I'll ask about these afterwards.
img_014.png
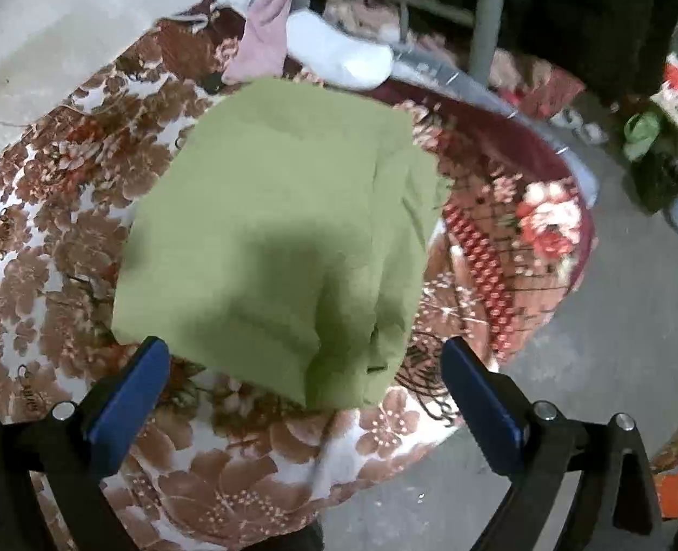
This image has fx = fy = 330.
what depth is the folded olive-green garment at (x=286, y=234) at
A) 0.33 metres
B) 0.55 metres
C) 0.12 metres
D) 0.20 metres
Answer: A
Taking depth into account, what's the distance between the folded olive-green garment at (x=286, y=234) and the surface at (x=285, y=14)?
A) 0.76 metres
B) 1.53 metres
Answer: A
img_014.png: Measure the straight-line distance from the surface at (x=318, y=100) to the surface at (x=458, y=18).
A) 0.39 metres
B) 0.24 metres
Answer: A
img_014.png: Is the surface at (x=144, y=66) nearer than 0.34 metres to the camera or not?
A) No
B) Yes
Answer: A
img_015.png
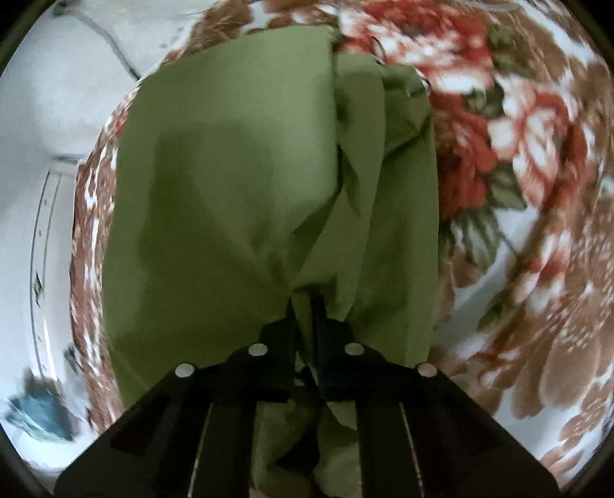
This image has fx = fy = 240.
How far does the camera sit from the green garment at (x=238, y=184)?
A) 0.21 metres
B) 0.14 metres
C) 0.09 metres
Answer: B
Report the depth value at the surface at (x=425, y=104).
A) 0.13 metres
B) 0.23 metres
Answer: A
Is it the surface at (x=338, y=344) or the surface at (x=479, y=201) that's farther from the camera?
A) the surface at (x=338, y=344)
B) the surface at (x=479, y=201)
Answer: B
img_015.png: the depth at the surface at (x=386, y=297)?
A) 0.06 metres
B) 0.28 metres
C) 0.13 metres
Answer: C
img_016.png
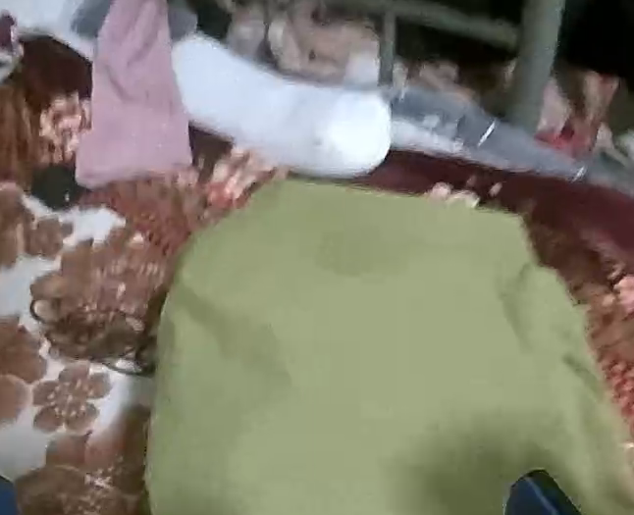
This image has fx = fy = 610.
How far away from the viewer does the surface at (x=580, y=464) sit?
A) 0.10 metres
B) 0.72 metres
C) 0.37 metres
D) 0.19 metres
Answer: C
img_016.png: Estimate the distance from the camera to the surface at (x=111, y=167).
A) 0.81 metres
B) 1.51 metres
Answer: A
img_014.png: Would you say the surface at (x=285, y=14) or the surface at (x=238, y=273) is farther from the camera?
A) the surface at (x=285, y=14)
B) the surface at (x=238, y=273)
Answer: A
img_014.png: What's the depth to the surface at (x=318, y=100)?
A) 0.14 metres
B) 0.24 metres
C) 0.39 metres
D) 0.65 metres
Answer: C
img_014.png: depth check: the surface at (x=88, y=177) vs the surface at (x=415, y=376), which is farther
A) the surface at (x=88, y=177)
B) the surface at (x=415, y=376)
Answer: A
